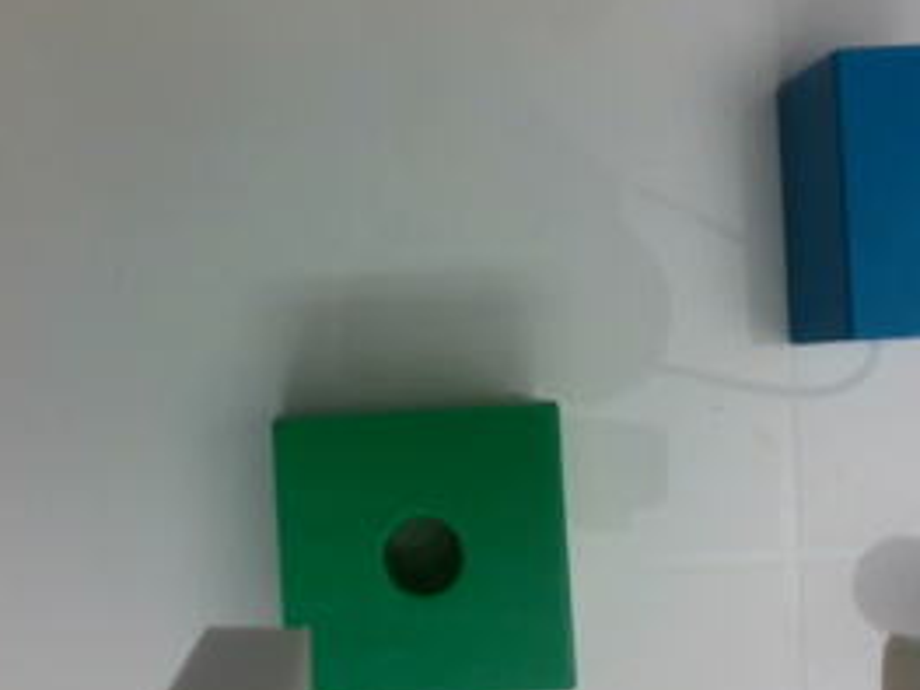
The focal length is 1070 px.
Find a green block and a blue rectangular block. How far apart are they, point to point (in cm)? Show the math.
Green block: pixel (425, 516), depth ≈ 23.6 cm
Blue rectangular block: pixel (848, 106), depth ≈ 22.1 cm
Gap in the image plane ≈ 12.1 cm
Depth gap = 23.6 - 22.1 = 1.5 cm
Straight-line distance = sqrt(gap in the image plane^2 + depth gap^2) = sqrt(12.1^2 + 1.5^2) = 12.2 cm
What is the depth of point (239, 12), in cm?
24.8
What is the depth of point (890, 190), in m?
0.22
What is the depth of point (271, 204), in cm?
24.9
